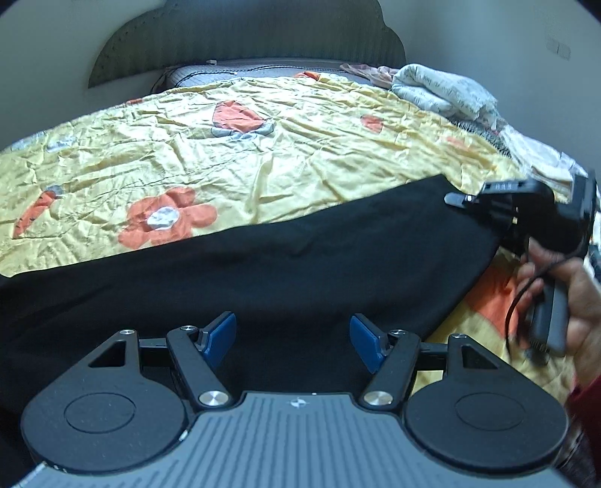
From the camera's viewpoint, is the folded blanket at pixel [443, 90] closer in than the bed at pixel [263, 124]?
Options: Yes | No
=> No
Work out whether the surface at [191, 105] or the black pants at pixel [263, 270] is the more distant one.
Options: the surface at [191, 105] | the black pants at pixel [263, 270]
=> the surface at [191, 105]
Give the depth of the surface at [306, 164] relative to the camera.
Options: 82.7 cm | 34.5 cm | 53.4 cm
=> 34.5 cm
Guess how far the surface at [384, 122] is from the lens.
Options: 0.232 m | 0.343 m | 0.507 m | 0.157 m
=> 0.507 m
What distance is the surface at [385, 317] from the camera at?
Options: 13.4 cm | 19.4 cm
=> 19.4 cm
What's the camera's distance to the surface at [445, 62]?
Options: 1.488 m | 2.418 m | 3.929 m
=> 1.488 m
